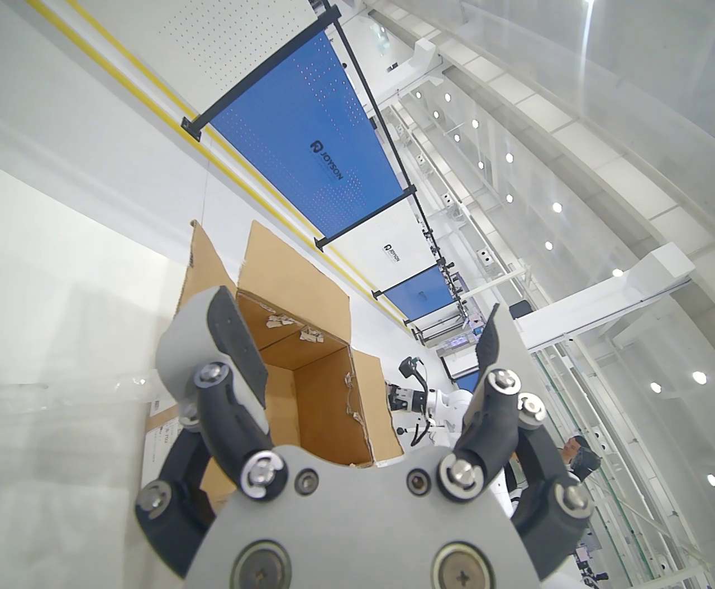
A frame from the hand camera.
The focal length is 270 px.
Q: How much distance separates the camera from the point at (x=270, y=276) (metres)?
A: 0.419 metres
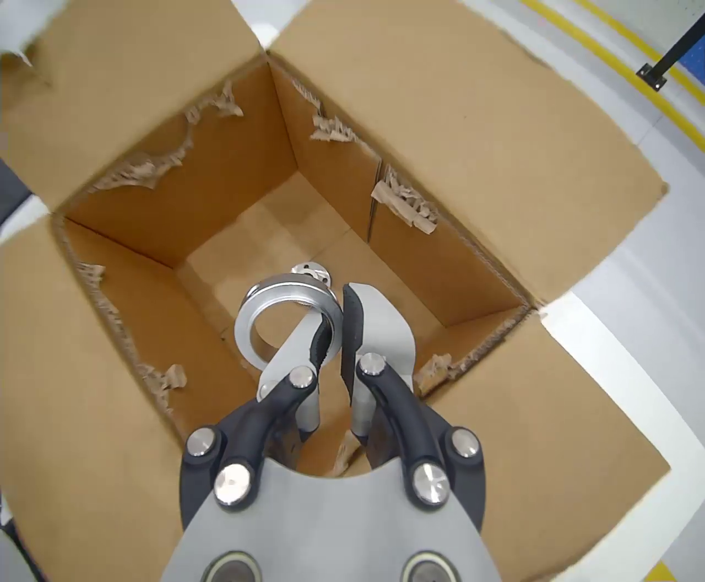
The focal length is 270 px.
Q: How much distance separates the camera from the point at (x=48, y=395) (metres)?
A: 0.172 metres
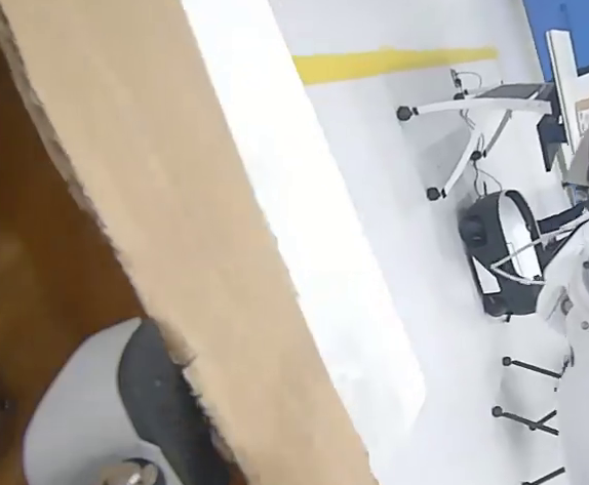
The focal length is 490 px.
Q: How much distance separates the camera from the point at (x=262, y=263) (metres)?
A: 0.202 metres
